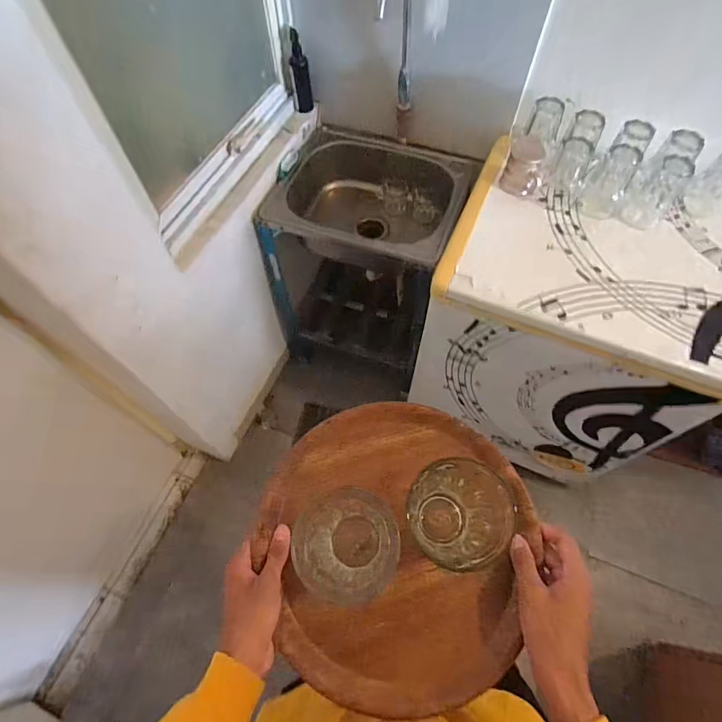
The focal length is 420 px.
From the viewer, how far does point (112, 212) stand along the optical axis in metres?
0.742

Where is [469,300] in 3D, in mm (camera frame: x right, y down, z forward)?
(220, -122, 859)

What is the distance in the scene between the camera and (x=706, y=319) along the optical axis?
823 mm

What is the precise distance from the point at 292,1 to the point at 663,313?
1.077 meters

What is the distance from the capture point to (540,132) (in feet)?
3.155

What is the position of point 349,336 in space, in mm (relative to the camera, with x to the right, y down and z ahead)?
(-45, -98, 1657)

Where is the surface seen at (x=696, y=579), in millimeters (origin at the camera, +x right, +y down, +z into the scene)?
(1235, 804, 1559)

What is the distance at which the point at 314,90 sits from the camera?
45.24 inches

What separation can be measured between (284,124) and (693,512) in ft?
6.429

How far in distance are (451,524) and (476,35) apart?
1120 millimetres

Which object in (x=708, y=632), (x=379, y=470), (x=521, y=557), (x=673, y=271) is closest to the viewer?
(x=521, y=557)

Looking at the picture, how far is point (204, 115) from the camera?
0.912m

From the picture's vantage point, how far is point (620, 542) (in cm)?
156.8

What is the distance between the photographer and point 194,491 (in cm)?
151.1

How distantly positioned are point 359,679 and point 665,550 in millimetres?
1713

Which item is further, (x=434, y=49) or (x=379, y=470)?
(x=434, y=49)

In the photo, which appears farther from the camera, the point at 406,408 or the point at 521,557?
the point at 406,408

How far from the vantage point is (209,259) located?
3.397ft

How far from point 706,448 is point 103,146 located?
201.7 cm

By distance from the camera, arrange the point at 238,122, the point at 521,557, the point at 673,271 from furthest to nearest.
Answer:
the point at 238,122 → the point at 673,271 → the point at 521,557

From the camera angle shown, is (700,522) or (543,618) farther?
(700,522)

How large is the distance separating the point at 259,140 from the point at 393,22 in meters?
0.433

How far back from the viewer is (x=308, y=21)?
1.032 meters
